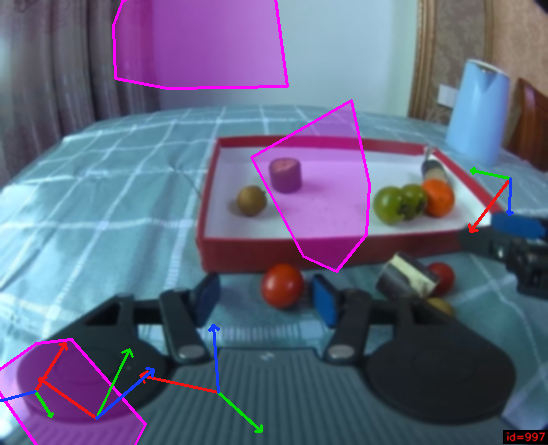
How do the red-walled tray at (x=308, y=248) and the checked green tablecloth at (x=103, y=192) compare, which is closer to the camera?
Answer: red-walled tray
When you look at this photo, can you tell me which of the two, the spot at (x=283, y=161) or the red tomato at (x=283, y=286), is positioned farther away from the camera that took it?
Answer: spot at (x=283, y=161)
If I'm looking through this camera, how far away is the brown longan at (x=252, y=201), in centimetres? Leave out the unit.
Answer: 21.7
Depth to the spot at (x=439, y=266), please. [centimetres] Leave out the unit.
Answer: 15.4
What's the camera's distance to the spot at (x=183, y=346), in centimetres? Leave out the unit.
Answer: 6.3
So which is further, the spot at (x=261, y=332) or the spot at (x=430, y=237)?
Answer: spot at (x=430, y=237)
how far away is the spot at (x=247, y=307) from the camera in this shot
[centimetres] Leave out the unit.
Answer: 15.4
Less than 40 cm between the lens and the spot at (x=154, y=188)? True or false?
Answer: True
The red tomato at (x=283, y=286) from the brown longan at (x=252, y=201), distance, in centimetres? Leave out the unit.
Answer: 9.3
